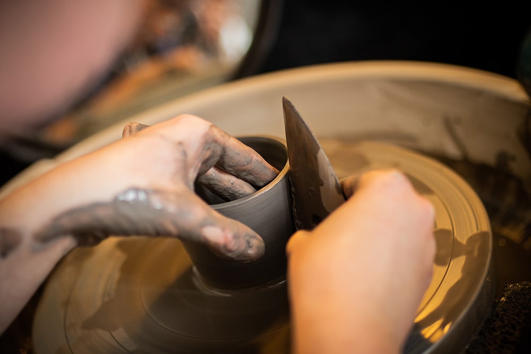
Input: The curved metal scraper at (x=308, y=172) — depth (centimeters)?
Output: 43.5 centimeters.
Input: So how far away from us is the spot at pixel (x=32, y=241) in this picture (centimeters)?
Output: 37.3 centimeters.
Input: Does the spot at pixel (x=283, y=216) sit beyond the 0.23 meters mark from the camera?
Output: Yes.
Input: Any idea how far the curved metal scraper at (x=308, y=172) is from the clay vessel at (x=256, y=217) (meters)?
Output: 0.049 meters.
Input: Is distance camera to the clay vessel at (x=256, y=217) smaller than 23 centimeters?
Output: No.
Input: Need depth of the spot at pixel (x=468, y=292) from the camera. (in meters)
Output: 0.442 meters.
